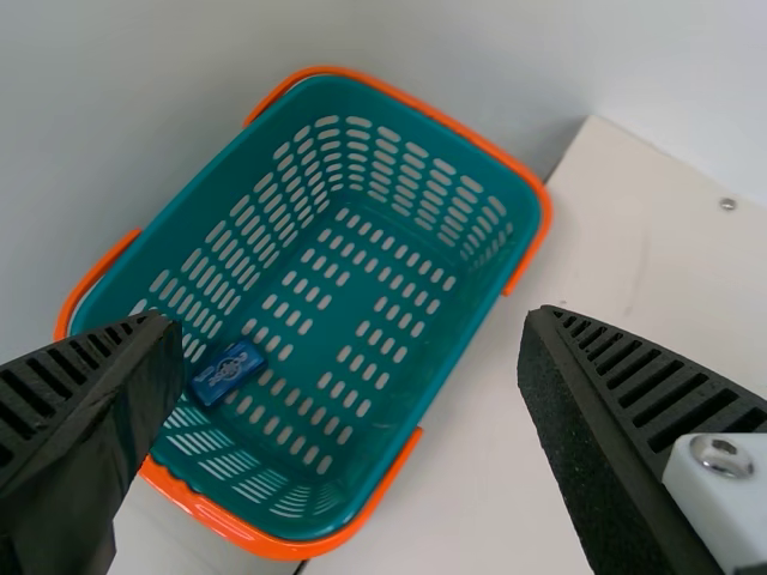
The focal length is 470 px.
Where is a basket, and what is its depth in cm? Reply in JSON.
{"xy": [352, 236], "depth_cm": 59.3}
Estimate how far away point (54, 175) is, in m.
0.408
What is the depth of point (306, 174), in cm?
52.4
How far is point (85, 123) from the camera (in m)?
0.408
